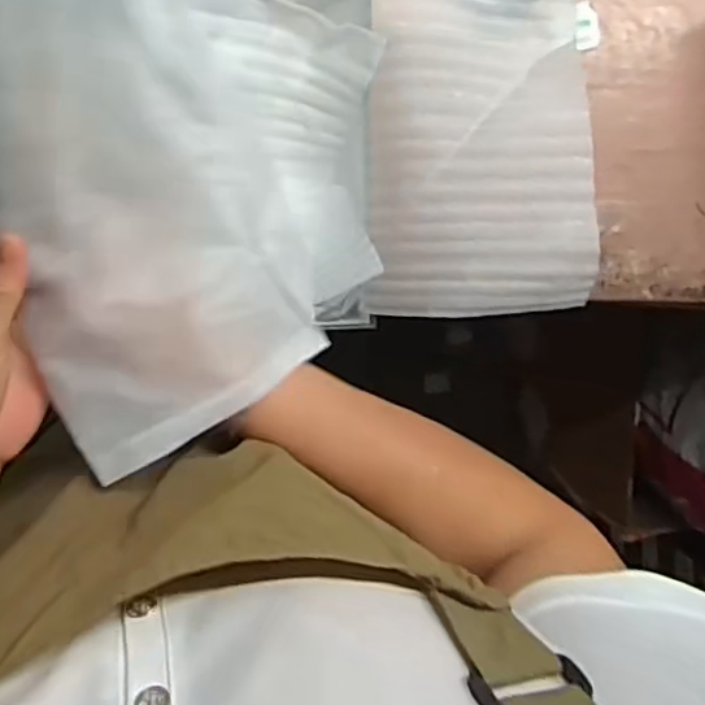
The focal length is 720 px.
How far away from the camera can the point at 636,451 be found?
1.090 meters

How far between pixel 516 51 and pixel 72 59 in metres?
0.362

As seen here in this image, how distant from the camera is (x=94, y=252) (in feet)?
1.152

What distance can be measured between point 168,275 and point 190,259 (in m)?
0.014

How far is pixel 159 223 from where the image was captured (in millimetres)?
352

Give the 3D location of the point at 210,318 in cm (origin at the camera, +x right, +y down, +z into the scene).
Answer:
(-7.5, -2.1, 37.0)

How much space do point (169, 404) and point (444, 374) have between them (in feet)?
3.511

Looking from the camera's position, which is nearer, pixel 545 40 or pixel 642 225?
pixel 545 40

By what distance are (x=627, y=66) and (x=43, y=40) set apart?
56.6 cm

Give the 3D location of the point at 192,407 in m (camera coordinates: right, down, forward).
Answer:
(-0.084, 0.024, 0.375)

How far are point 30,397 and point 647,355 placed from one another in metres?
0.850

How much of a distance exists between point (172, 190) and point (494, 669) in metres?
0.241

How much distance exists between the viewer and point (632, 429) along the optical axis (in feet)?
3.492

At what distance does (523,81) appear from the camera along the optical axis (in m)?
0.546

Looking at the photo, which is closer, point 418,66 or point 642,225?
point 418,66

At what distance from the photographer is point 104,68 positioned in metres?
0.316

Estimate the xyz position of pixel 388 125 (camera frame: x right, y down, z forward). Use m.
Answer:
(0.026, -0.178, 0.538)

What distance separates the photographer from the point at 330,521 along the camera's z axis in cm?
32.6

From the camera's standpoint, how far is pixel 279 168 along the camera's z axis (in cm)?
58.8

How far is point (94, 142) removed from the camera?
0.330 metres
